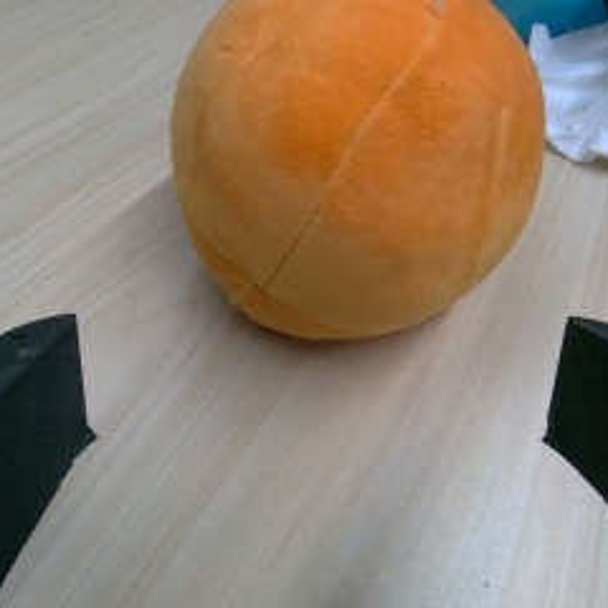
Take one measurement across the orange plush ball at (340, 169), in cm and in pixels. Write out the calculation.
True size ≈ 11.1 cm
Edge pixels: (173, 169), (538, 169)
Apparent size = 538 − 173 = 365 px
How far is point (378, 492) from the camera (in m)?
0.166
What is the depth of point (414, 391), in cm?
19.0
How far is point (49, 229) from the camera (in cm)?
23.0
